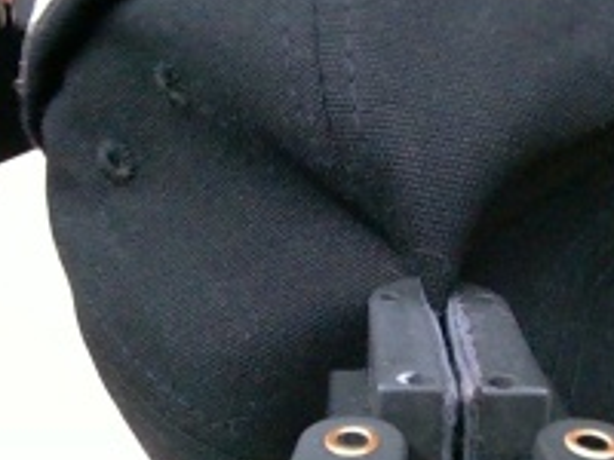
### Point (299, 93) to the cap @ (437, 130), how far in centimeters?
2.2 cm.

### How far does point (547, 194) lie from the point of view of this shot in centimeters?
10.9 cm.

### I want to know how far point (118, 375) is from the camera. (in centimeters)
14.2 cm.

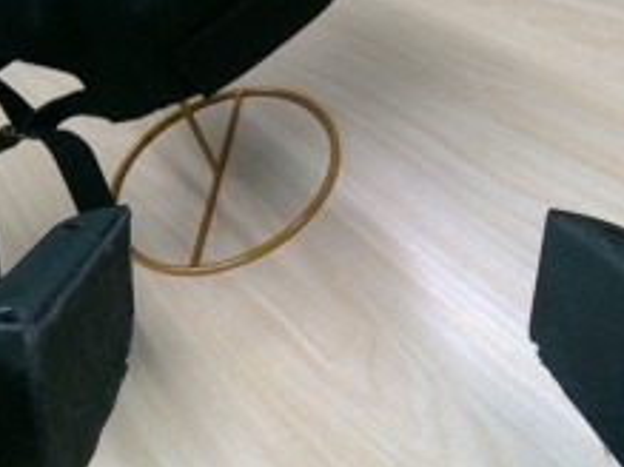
### Point (166, 465) to the black strap @ (55, 143), how far in centimeters?
15.9 cm.

### How far does point (283, 186) lie from the point of view of this shot in centimeters?
38.1 cm.

### I want to know how far the black strap @ (55, 143) is from the camera. (in centimeters)
26.7 cm.

